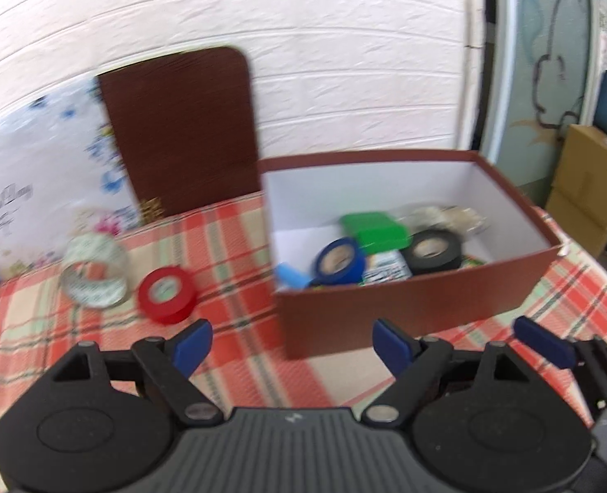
Which sits in front relative to the camera, the spot at (202, 175) or the spot at (255, 272)?
Answer: the spot at (255, 272)
Estimate the true distance between the spot at (207, 308) and the spot at (267, 130).
Answer: about 30.0 cm
distance from camera to the spot at (267, 130)?
Answer: about 46.8 cm
What distance separates the spot at (207, 308) from the camera?
Answer: about 31.5 cm
Camera distance of the spot at (332, 123)?
Answer: about 50.9 cm
Along the viewing direction, how far away is the spot at (495, 364)?
Answer: about 7.3 cm
